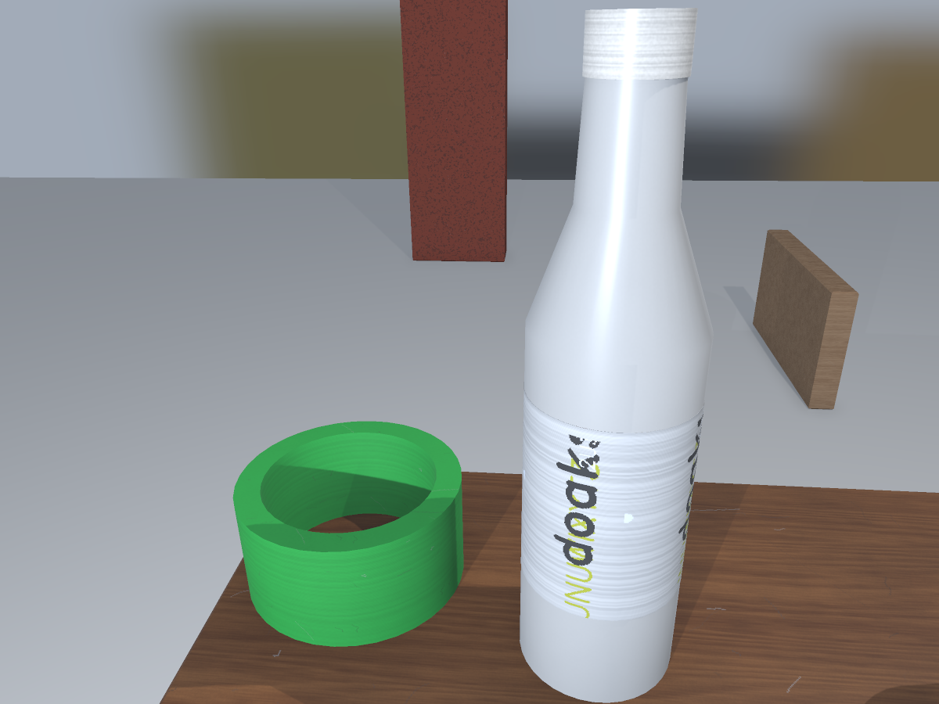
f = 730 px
**Question:** How far off is the bottle seen at <615, 376> from whoever took this picture? Round it.
**Answer:** Roughly 0.2 meters from the viewpoint.

**Question:** how far away is point <66, 566> from the bottle seen at <615, 376>
Round it.
**Answer:** 1.5 meters or so.

**Question:** Need the camera-distance difference: point <116, 281> minus point <343, 418>. Round it.
**Answer:** Roughly 1.0 meters farther from the camera.

**Question:** Estimate the distance from the camera to point <490, 16>. Round it.
**Answer:** The depth is 2.6 meters.

**Question:** quick q: point <357, 605> farther from cam than point <549, 379>?
**Answer:** Yes.

**Question:** Point <66, 566> and point <126, 659>: which is further from the camera?
**Answer:** Point <66, 566> is the more distant one.

**Question:** Please compute the straight-line distance between point <490, 16> and point <126, 659>. Round it.
**Answer:** Straight line: 2.3 meters.

